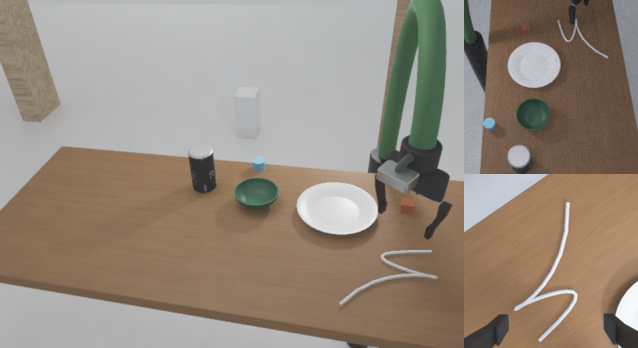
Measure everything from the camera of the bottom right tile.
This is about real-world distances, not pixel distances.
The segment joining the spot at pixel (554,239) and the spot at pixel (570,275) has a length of 2.9 inches.
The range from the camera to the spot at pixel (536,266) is 11.0 inches.
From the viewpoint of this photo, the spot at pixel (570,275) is 11.0 inches away.
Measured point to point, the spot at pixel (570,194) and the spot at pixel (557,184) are 1.2 inches apart.
